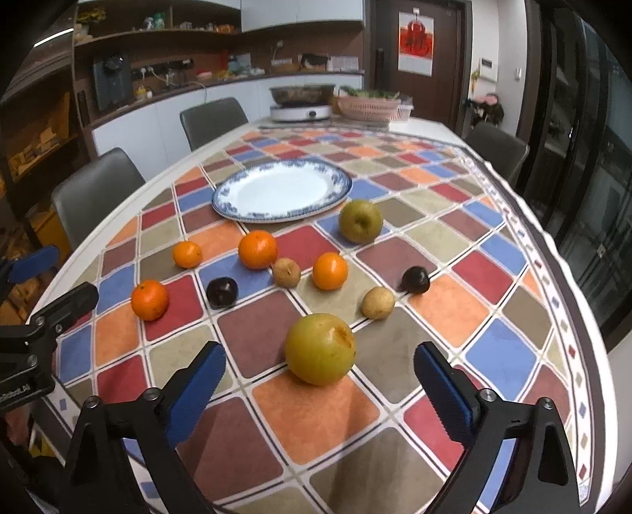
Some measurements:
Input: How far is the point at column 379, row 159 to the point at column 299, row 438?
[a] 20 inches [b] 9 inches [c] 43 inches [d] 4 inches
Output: [a] 20 inches
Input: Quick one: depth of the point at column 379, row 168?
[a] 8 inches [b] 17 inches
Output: [b] 17 inches
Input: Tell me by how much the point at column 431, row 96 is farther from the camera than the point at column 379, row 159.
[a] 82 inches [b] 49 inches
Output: [b] 49 inches
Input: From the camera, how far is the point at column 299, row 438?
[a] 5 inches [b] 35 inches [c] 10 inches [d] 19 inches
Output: [a] 5 inches
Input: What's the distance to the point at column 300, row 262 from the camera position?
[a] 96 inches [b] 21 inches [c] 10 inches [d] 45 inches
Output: [c] 10 inches
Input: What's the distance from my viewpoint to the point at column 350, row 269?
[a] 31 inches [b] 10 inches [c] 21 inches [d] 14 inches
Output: [b] 10 inches
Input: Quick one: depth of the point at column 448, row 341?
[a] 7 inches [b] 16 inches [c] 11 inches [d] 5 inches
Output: [a] 7 inches
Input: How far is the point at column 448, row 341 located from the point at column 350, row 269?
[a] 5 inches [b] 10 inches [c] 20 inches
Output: [a] 5 inches
